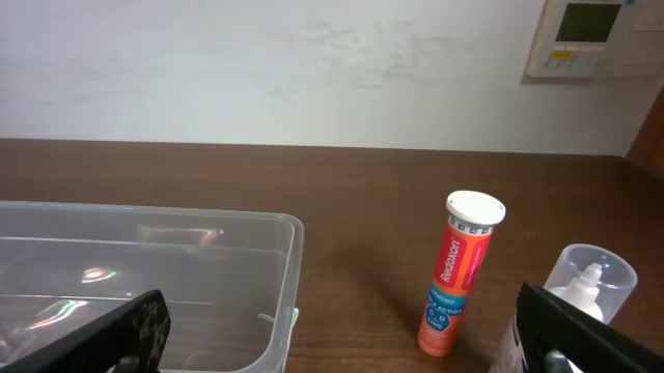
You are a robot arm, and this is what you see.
Right now, the container near <88, 254> is 265 millimetres from the gripper tips.
Relative to the camera, the orange Redoxon tube near <475, 208> sits at a depth of 203 millimetres.
Laterally, the orange Redoxon tube near <475, 208> lies away from the gripper tips by 88 millimetres right.
